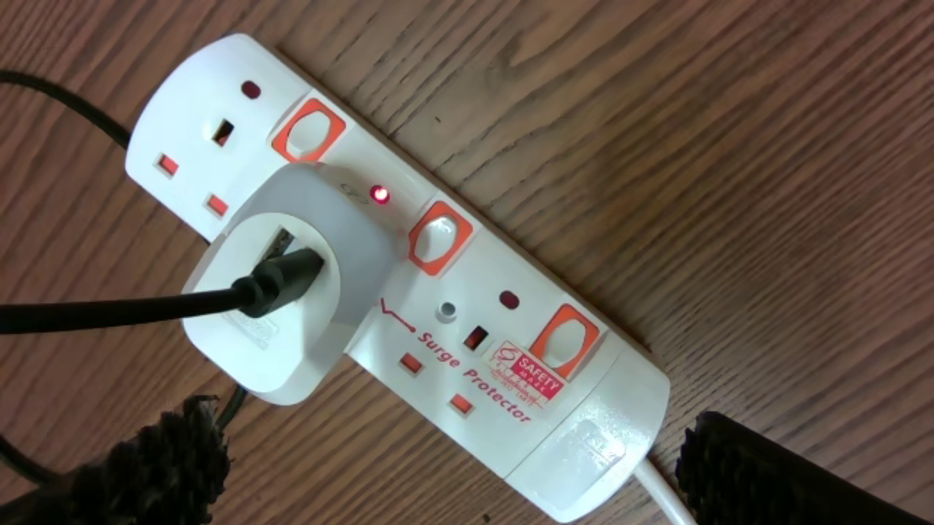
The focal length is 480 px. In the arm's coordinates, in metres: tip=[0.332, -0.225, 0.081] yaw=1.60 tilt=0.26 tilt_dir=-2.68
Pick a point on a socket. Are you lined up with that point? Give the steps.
Socket: pixel (483, 336)
Spot straight below the gripper: (484, 331)
Error right in the picture ≈ 0.000 m
Error up in the picture ≈ -0.002 m
Picture right, in the arm's axes = (cos(yaw), sin(yaw)) = (cos(1.60), sin(1.60)) = (-0.029, 1.000)
Picture up, in the arm's axes = (-sin(yaw), cos(yaw)) = (-1.000, -0.029)
Move = error right * picture right + error up * picture up = 0.000 * (-0.029, 1.000) + (-0.002) * (-1.000, -0.029) = (0.002, 0.000) m
Goal = tip + move = (0.332, -0.225) + (0.002, 0.000) = (0.334, -0.225) m
Distance to move = sqrt(0.002^2 + 0.000^2) = 0.002 m
Lined up (within 0.02 m)? 0.002 < 0.02, so yes
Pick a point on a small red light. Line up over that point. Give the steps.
Small red light: pixel (380, 193)
Spot straight below the gripper: (484, 331)
Error right in the picture ≈ -0.035 m
Error up in the picture ≈ 0.044 m
Picture right, in the arm's axes = (cos(yaw), sin(yaw)) = (cos(1.60), sin(1.60)) = (-0.029, 1.000)
Picture up, in the arm's axes = (-sin(yaw), cos(yaw)) = (-1.000, -0.029)
Move = error right * picture right + error up * picture up = -0.035 * (-0.029, 1.000) + 0.044 * (-1.000, -0.029) = (-0.043, -0.036) m
Goal = tip + move = (0.332, -0.225) + (-0.043, -0.036) = (0.289, -0.261) m
Distance to move = sqrt((-0.043)^2 + (-0.036)^2) = 0.056 m
Lined up before moving (within 0.02 m)? 0.056 >= 0.02, so no
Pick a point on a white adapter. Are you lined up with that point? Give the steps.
White adapter: pixel (299, 347)
Spot straight below the gripper: (484, 331)
Error right in the picture ≈ -0.048 m
Error up in the picture ≈ 0.004 m
Picture right, in the arm's axes = (cos(yaw), sin(yaw)) = (cos(1.60), sin(1.60)) = (-0.029, 1.000)
Picture up, in the arm's axes = (-sin(yaw), cos(yaw)) = (-1.000, -0.029)
Move = error right * picture right + error up * picture up = -0.048 * (-0.029, 1.000) + 0.004 * (-1.000, -0.029) = (-0.003, -0.048) m
Goal = tip + move = (0.332, -0.225) + (-0.003, -0.048) = (0.329, -0.273) m
Distance to move = sqrt((-0.003)^2 + (-0.048)^2) = 0.048 m
Lined up (within 0.02 m)? 0.048 >= 0.02, so no
